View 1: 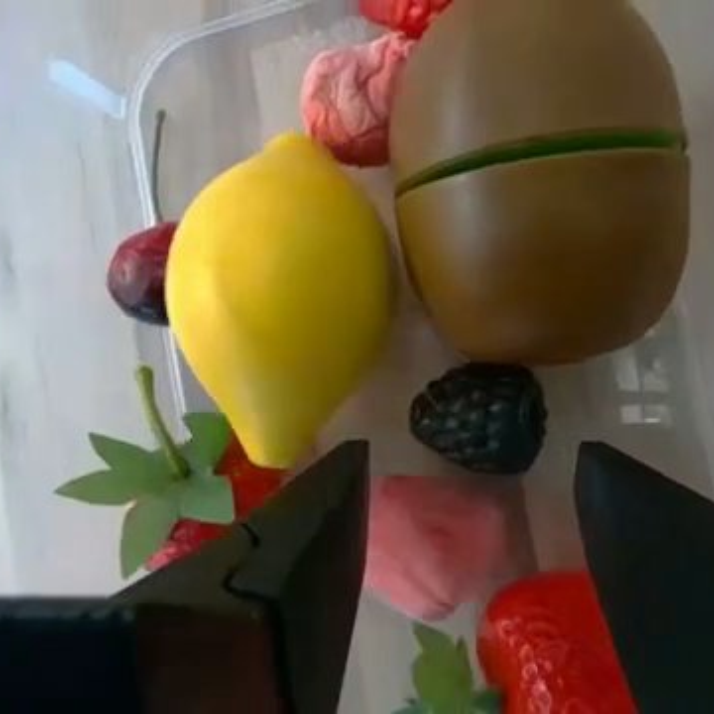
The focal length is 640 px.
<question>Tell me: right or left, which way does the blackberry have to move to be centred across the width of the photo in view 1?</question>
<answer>Left</answer>
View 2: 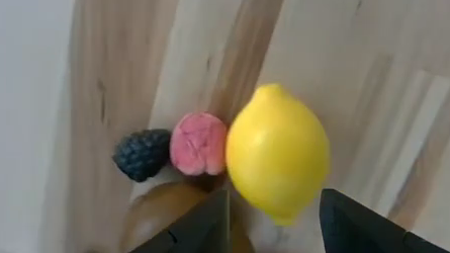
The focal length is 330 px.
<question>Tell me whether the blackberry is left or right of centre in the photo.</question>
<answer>Left</answer>
